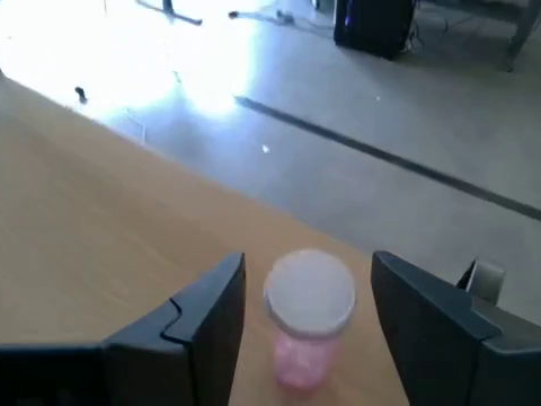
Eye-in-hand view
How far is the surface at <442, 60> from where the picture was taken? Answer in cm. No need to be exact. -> 241
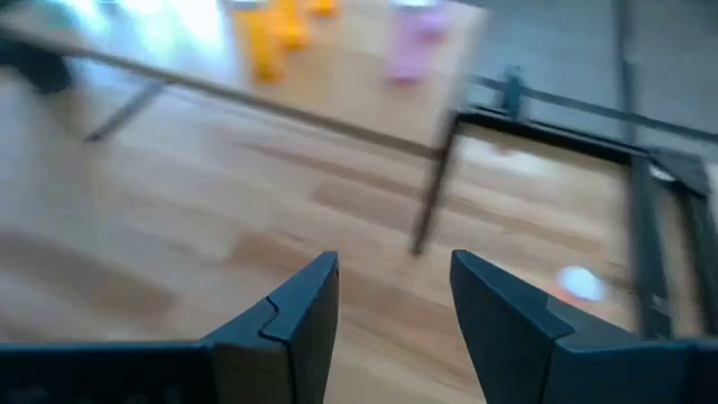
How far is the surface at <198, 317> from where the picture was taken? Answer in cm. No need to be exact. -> 32
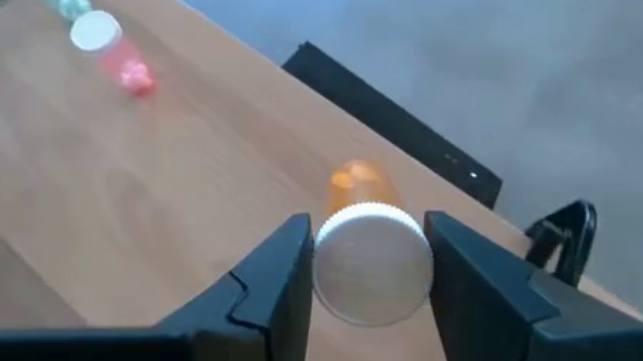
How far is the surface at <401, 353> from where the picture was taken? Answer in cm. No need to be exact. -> 26
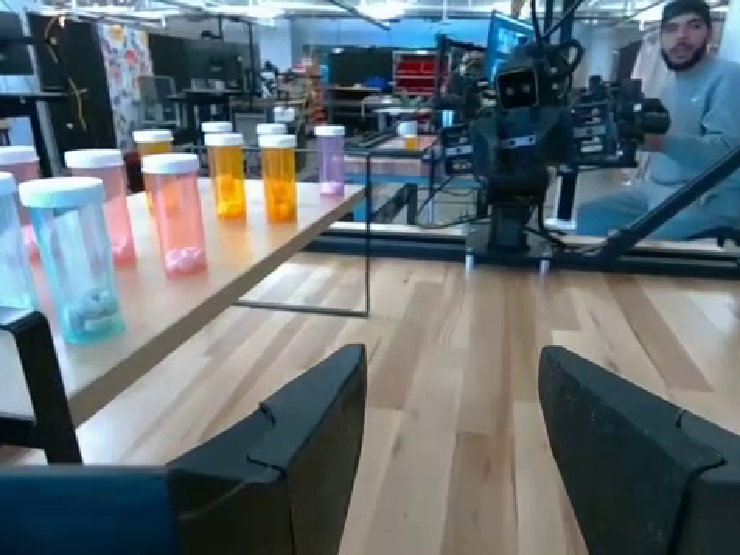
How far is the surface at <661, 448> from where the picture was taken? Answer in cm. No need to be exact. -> 6
